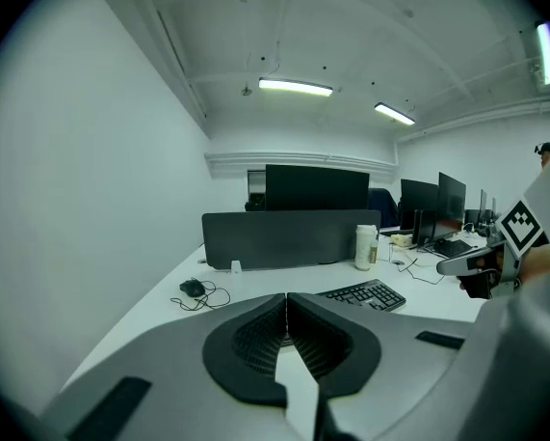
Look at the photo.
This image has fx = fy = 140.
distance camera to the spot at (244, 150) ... 3.1 m.
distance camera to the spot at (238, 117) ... 3.0 m.
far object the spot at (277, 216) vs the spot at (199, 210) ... The spot at (199, 210).
